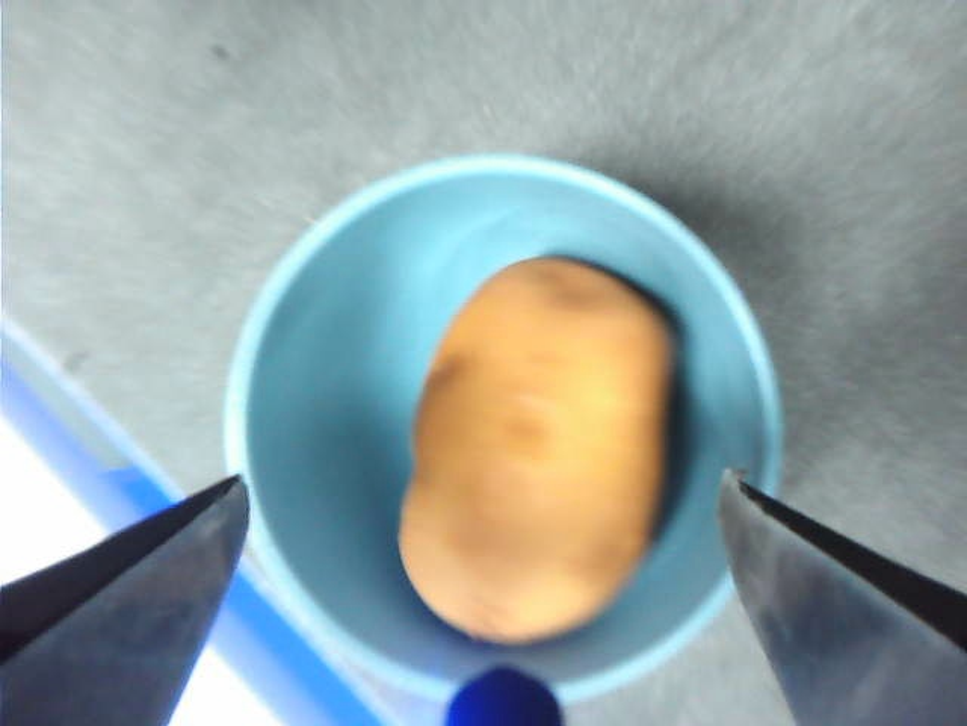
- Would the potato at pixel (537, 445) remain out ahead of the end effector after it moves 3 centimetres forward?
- No.
